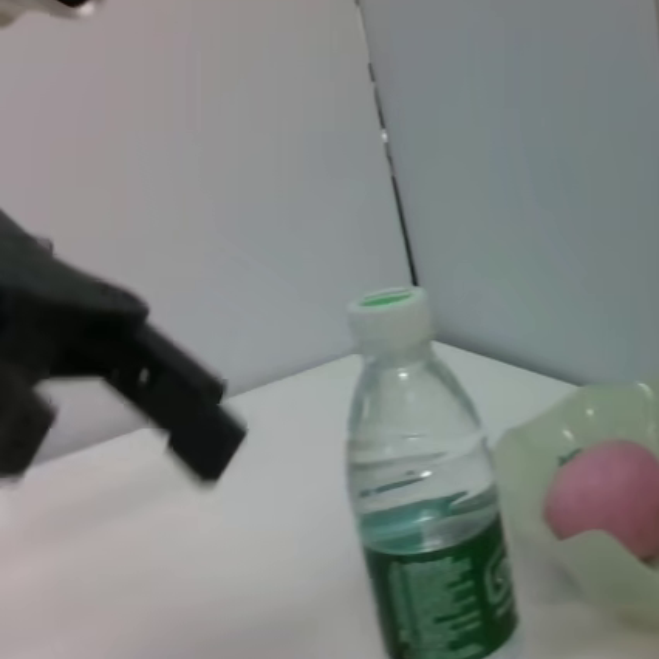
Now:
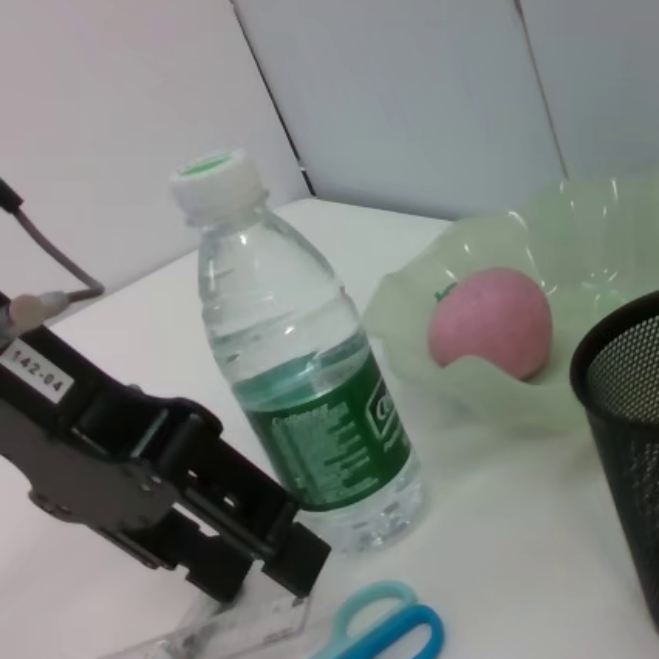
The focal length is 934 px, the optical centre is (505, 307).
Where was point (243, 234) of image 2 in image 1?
[404, 370]
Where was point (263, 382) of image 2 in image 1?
[390, 521]
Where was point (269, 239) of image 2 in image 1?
[427, 379]
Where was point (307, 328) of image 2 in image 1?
[444, 474]
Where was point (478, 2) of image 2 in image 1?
[636, 179]
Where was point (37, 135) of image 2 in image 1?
[188, 239]
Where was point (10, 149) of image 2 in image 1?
[160, 248]
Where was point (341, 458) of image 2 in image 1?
[452, 617]
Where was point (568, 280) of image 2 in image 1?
out of view
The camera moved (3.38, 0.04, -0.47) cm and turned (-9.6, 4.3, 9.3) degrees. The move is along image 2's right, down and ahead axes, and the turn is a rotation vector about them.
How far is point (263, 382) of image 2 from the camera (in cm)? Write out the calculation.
Match in image 1: (390, 521)
Lens distortion: small
With the camera's turn undone = (390, 521) rotated by (9.6, -4.3, -9.3) degrees = (345, 384)
Disparity in x = 345 − 263 = 82 px
Pixels from centre = 345 − 505 = -160 px
Depth = (focal length × move right − pixels from centre × move ahead) / disparity = (934 × 3.38 − (-160) × (-0.47)) / 82 = (3156.92 − 75.2) / 82 = 3081.72 / 82 = 37.6 cm
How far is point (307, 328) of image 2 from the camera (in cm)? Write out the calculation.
Match in image 1: (444, 474)
Lens distortion: small
With the camera's turn undone = (444, 474) rotated by (9.6, -4.3, -9.3) degrees = (390, 330)
Disparity in x = 390 − 307 = 83 px
Pixels from centre = 390 − 505 = -115 px
Depth = (focal length × move right − pixels from centre × move ahead) / disparity = (934 × 3.38 − (-115) × (-0.47)) / 83 = (3156.92 − 54.05) / 83 = 3102.87 / 83 = 37.4 cm
